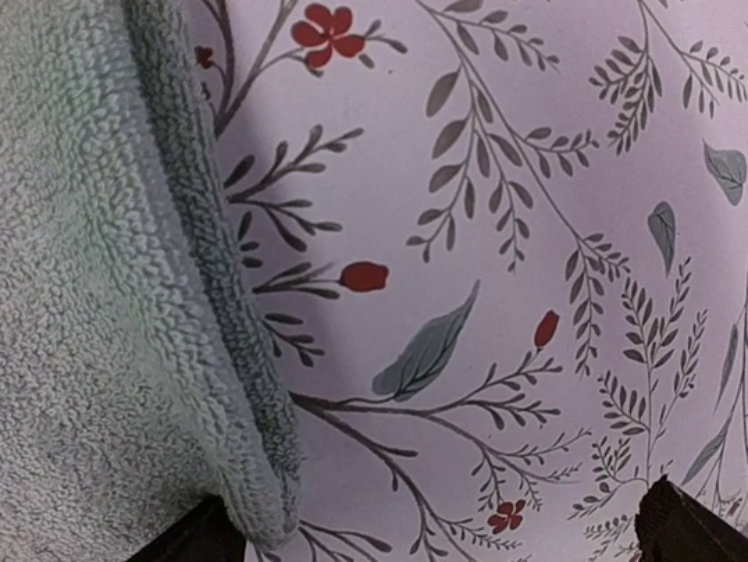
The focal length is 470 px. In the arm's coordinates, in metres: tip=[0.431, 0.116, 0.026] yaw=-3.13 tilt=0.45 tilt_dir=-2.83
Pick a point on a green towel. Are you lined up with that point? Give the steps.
Green towel: pixel (138, 404)
Going straight down, the gripper lands at: (406, 464)
Gap right in the picture ≈ -0.054 m
Gap up in the picture ≈ 0.037 m
Picture right, in the arm's axes = (cos(yaw), sin(yaw)) = (cos(-3.13), sin(-3.13)) = (-1.000, -0.012)
Picture up, in the arm's axes = (-sin(yaw), cos(yaw)) = (0.012, -1.000)
Move = gap right · picture right + gap up · picture up = -0.054 · (-1.000, -0.012) + 0.037 · (0.012, -1.000) = (0.054, -0.036) m
Target = tip + move = (0.431, 0.116) + (0.054, -0.036) = (0.485, 0.080) m
Length of the move = √(0.054² + (-0.036)²) = 0.065 m
Lined up (within 0.02 m)? 0.065 ≥ 0.02, so no
